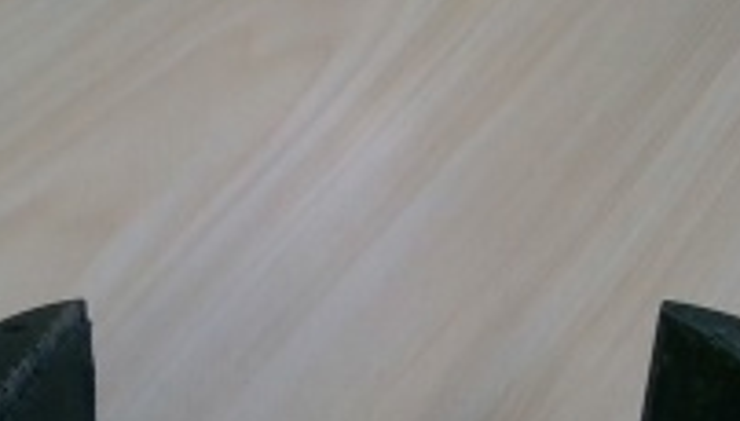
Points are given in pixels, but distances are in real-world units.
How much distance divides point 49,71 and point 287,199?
7.6 centimetres

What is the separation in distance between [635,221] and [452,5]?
8.4 cm

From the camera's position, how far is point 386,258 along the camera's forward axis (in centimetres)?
18.3

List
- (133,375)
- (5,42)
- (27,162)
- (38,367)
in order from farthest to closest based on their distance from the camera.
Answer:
(5,42) → (27,162) → (133,375) → (38,367)

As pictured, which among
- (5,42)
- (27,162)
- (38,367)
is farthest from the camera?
(5,42)

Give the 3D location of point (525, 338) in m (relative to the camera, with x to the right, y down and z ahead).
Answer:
(0.033, 0.028, 0.174)

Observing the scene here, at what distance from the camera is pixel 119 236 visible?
0.179 meters

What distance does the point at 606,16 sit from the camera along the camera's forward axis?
24.2cm

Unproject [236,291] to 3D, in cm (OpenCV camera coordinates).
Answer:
(-3.0, 1.8, 17.4)

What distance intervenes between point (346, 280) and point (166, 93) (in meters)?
0.072

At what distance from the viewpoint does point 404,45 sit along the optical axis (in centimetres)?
22.7

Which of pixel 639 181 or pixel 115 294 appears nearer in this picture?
pixel 115 294

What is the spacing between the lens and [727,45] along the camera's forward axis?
0.782 feet

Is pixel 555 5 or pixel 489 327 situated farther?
pixel 555 5

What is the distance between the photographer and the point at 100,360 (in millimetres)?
161

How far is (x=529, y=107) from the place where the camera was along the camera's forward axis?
0.711 feet

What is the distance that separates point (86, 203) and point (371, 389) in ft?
0.264

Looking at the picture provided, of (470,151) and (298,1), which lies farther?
(298,1)

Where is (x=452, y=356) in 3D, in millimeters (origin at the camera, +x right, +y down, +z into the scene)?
(17, 31, 170)

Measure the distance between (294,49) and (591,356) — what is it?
113 mm

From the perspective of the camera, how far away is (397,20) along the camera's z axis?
0.763 ft

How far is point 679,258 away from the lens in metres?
0.192
